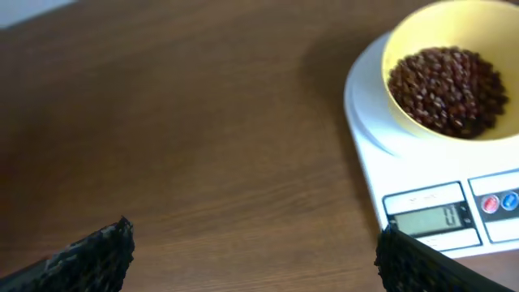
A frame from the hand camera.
<question>Which way, and how far, should the hand shift sideways to be centered on the pale-yellow bowl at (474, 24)?</question>
<answer>18.0 cm right</answer>
<question>In the end effector frame, what up/down move lines me up with the pale-yellow bowl?</question>
<answer>6.8 cm up</answer>
<question>In the direction the gripper is pointing, how far off is the white scale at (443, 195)?</question>
<answer>11.8 cm</answer>
<question>In the approach direction, what's the distance between the fingertips and the pale-yellow bowl?</question>
<answer>17.0 cm</answer>
<question>L/R offset to the white scale from the tips?</question>
<answer>16.4 cm right</answer>
